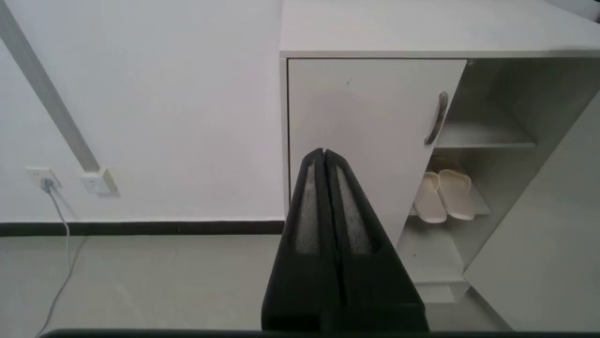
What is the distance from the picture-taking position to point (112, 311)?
40.33 inches

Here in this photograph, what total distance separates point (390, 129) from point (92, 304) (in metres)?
1.132

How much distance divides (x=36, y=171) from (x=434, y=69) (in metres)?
1.206

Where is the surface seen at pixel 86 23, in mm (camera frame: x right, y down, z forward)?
(-495, -349, 704)

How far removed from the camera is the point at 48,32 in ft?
2.349

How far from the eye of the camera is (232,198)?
110.7cm

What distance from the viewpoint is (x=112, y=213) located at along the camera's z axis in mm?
1142

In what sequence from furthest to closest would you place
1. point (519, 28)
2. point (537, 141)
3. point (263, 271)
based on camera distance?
1. point (263, 271)
2. point (537, 141)
3. point (519, 28)

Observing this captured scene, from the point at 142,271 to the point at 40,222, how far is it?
45.4 cm

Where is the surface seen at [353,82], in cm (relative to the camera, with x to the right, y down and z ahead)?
(8.5, -14.2, 47.8)

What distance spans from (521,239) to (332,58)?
2.154ft

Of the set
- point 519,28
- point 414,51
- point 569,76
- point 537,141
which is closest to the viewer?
point 414,51

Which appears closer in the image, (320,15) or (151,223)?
(320,15)

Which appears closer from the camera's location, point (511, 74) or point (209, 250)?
point (511, 74)

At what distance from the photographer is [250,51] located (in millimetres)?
753

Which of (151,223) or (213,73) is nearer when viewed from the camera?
(213,73)

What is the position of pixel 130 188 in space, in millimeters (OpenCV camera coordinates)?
(-586, 53, 1059)

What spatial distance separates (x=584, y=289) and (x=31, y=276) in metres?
1.646

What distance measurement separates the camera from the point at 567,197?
620 millimetres

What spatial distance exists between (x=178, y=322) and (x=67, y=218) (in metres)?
0.599

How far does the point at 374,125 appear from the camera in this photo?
1.756ft

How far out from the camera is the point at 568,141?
0.591 metres

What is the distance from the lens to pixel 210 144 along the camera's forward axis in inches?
37.04
